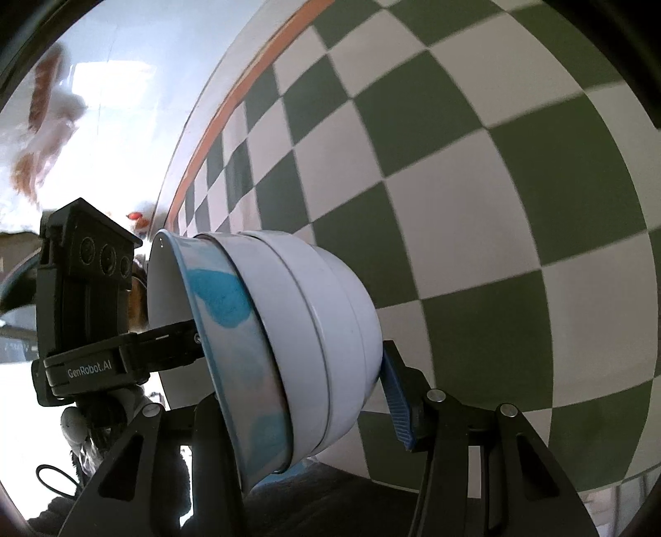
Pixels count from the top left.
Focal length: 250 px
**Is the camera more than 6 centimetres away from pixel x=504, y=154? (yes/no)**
Yes.

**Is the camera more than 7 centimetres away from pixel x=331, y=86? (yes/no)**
Yes.

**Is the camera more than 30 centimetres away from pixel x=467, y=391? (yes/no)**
No.

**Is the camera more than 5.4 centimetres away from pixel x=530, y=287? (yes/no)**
Yes.

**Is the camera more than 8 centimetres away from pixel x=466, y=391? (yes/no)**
Yes.

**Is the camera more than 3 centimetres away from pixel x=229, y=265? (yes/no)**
Yes.

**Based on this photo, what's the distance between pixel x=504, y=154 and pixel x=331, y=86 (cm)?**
About 15.1 centimetres.

